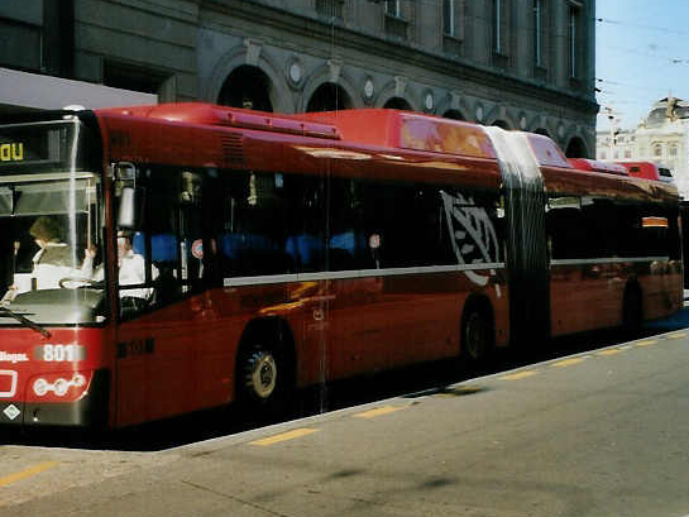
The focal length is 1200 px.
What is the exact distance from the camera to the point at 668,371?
15.5m

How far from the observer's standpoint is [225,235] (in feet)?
36.2

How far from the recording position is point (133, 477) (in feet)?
28.7

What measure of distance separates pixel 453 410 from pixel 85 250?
14.9ft

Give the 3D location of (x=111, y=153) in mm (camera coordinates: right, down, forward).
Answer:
(-1875, -845, 9570)

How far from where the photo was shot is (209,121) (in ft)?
36.6

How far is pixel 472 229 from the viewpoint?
53.0 ft

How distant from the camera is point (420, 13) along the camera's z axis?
29.7 m

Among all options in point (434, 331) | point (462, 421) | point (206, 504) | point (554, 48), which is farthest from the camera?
point (554, 48)

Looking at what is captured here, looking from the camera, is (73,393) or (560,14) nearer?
(73,393)

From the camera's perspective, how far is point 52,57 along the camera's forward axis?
1826 cm

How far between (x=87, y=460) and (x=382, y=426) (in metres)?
2.93

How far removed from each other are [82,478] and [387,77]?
67.7ft

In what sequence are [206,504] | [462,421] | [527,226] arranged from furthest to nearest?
1. [527,226]
2. [462,421]
3. [206,504]

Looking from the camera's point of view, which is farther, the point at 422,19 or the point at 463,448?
the point at 422,19

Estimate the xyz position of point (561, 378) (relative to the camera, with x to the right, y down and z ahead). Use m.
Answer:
(2.65, 1.47, 14.93)

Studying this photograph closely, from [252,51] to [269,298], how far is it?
40.1 ft

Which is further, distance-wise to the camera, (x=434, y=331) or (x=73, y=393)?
(x=434, y=331)

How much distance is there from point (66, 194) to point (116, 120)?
0.79 m

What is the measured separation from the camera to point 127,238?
9664mm

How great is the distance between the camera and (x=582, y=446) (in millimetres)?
9868

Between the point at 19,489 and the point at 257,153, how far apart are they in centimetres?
445

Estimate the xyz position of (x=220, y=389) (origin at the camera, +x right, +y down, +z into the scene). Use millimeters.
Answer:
(-1136, 1205, 11002)
